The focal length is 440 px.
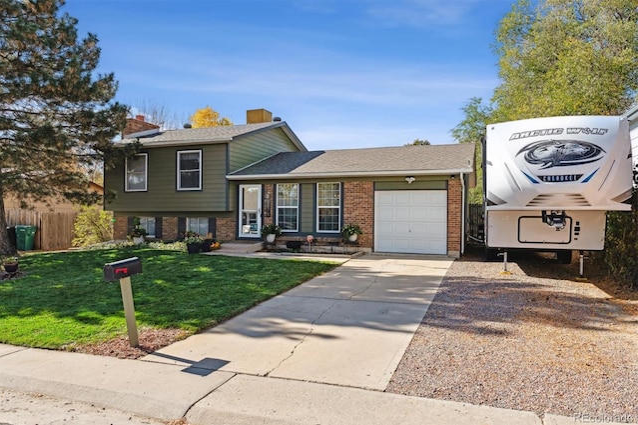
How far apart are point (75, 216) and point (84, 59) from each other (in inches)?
365

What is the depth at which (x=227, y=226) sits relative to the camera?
1548 cm

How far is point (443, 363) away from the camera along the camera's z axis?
435 cm

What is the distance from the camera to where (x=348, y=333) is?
215 inches

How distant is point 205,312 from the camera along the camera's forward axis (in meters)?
6.41

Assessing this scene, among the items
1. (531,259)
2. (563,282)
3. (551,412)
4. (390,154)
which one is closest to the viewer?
(551,412)

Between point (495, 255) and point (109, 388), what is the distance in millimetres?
10644

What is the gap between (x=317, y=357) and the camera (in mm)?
4662

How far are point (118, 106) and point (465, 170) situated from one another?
1090 centimetres

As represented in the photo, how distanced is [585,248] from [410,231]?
18.0 ft

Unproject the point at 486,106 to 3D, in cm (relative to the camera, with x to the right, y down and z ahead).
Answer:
(1093, -689, 2885)

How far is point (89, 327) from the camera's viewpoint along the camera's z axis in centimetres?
580

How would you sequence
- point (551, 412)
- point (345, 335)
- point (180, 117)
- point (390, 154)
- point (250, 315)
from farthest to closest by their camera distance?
point (180, 117), point (390, 154), point (250, 315), point (345, 335), point (551, 412)

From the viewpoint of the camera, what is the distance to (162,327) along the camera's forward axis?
576 cm

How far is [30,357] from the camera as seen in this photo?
191 inches

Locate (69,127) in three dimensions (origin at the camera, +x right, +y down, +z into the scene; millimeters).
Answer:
(-7652, -2601, 13565)

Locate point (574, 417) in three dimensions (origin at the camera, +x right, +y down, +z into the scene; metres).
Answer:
(1.88, 1.50, 3.25)

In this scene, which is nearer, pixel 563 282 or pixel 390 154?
pixel 563 282

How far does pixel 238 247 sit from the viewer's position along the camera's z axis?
14.2 metres

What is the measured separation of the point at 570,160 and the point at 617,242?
7.15 ft

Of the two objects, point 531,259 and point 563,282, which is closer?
point 563,282

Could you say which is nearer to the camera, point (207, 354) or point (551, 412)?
point (551, 412)

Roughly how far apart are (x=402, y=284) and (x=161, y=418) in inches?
224
